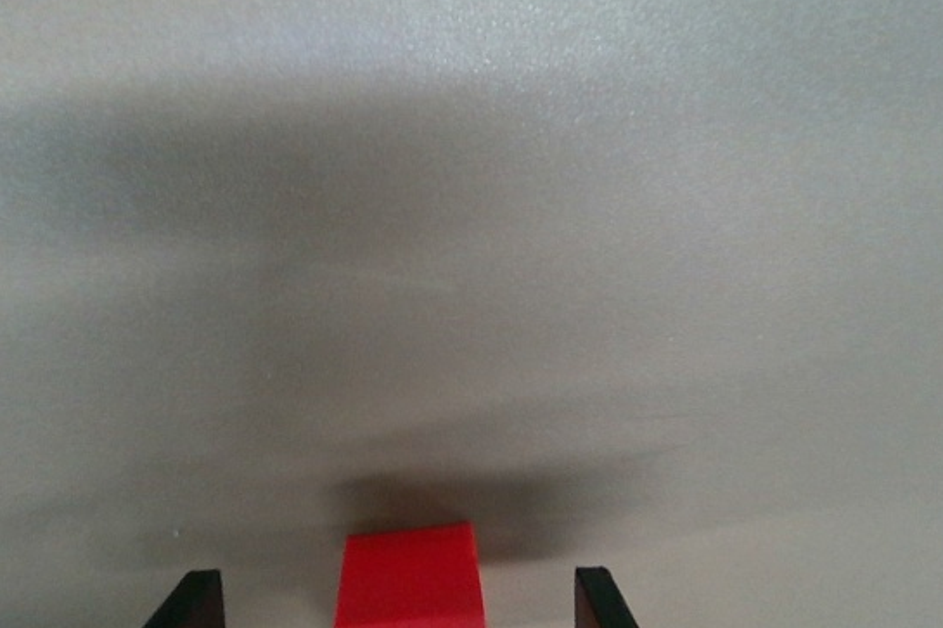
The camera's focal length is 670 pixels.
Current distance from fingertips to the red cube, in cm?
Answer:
1.0cm
